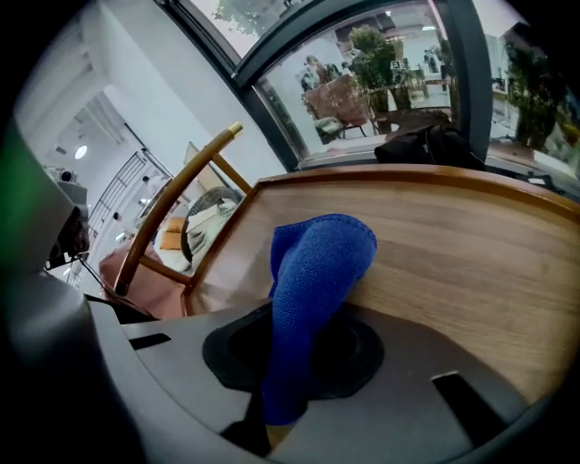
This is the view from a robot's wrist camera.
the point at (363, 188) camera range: 5.4 in.
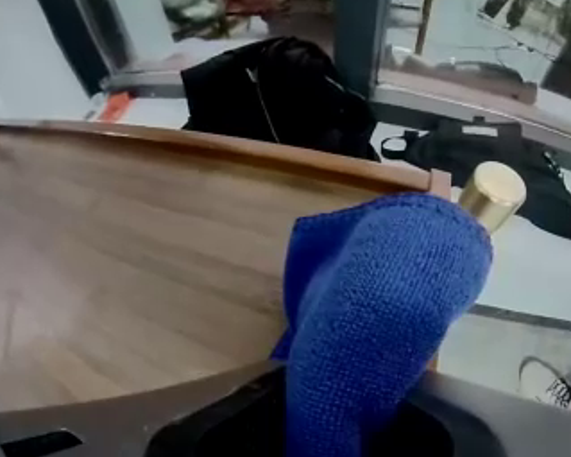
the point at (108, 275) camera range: 5.9 in.
